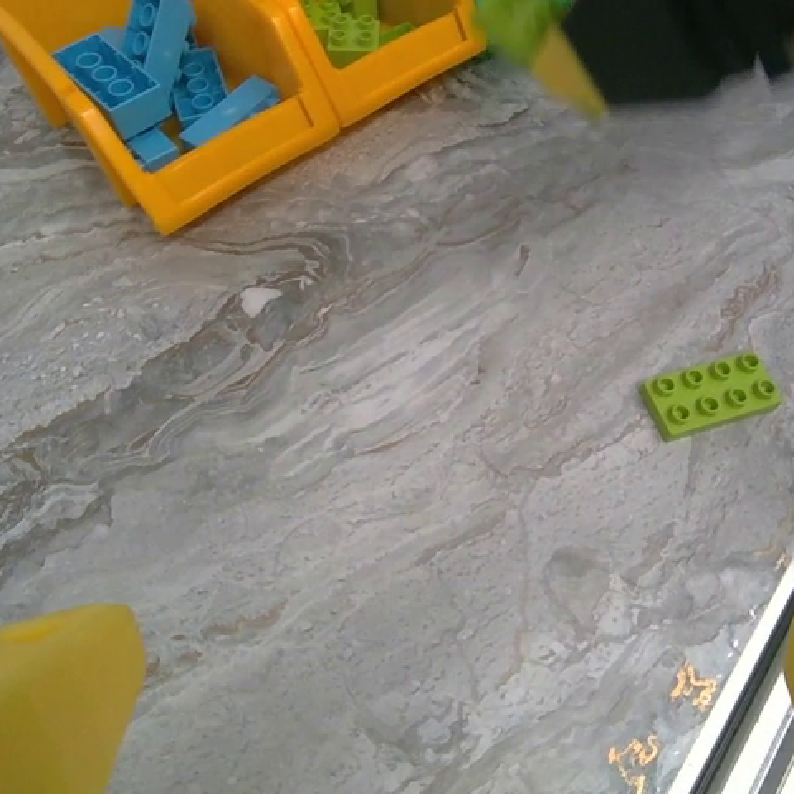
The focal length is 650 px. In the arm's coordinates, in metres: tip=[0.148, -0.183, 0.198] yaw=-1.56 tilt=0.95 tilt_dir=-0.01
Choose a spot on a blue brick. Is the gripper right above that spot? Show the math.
Blue brick: pixel (134, 100)
Going straight down, the gripper lands at: (450, 716)
Error right in the picture: about -0.169 m
Error up in the picture: about 0.289 m
Picture right, in the arm's axes = (cos(yaw), sin(yaw)) = (cos(-1.56), sin(-1.56)) = (0.011, -1.000)
Picture up, in the arm's axes = (-sin(yaw), cos(yaw)) = (1.000, 0.011)
Move = error right * picture right + error up * picture up = -0.169 * (0.011, -1.000) + 0.289 * (1.000, 0.011) = (0.287, 0.172) m
Goal = tip + move = (0.148, -0.183) + (0.287, 0.172) = (0.435, -0.011) m
Length of the move = sqrt(0.287^2 + 0.172^2) = 0.335 m
Lined up (within 0.02 m)? 0.335 >= 0.02, so no
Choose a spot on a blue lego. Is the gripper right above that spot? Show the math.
Blue lego: pixel (255, 95)
Going straight down, the gripper lands at: (450, 716)
Error right in the picture: about -0.116 m
Error up in the picture: about 0.323 m
Picture right, in the arm's axes = (cos(yaw), sin(yaw)) = (cos(-1.56), sin(-1.56)) = (0.011, -1.000)
Picture up, in the arm's axes = (-sin(yaw), cos(yaw)) = (1.000, 0.011)
Move = error right * picture right + error up * picture up = -0.116 * (0.011, -1.000) + 0.323 * (1.000, 0.011) = (0.322, 0.120) m
Goal = tip + move = (0.148, -0.183) + (0.322, 0.120) = (0.470, -0.063) m
Length of the move = sqrt(0.322^2 + 0.120^2) = 0.344 m
Lined up (within 0.02 m)? 0.344 >= 0.02, so no
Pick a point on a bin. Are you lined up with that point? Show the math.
Bin: pixel (252, 37)
Going straight down, the gripper lands at: (450, 716)
Error right in the picture: about -0.115 m
Error up in the picture: about 0.346 m
Picture right, in the arm's axes = (cos(yaw), sin(yaw)) = (cos(-1.56), sin(-1.56)) = (0.011, -1.000)
Picture up, in the arm's axes = (-sin(yaw), cos(yaw)) = (1.000, 0.011)
Move = error right * picture right + error up * picture up = -0.115 * (0.011, -1.000) + 0.346 * (1.000, 0.011) = (0.345, 0.119) m
Goal = tip + move = (0.148, -0.183) + (0.345, 0.119) = (0.493, -0.064) m
Length of the move = sqrt(0.345^2 + 0.119^2) = 0.365 m
Lined up (within 0.02 m)? 0.365 >= 0.02, so no
